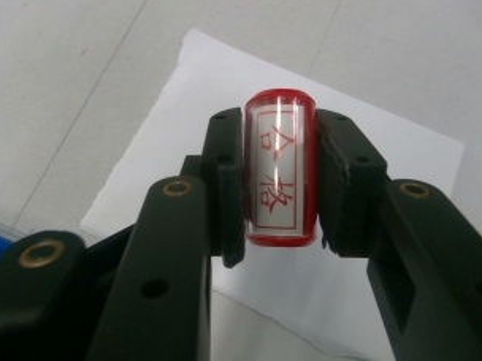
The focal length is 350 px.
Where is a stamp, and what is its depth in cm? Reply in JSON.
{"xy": [279, 171], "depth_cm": 10.1}
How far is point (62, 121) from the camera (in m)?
0.16
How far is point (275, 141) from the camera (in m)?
0.10
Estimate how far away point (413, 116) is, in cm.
16.9
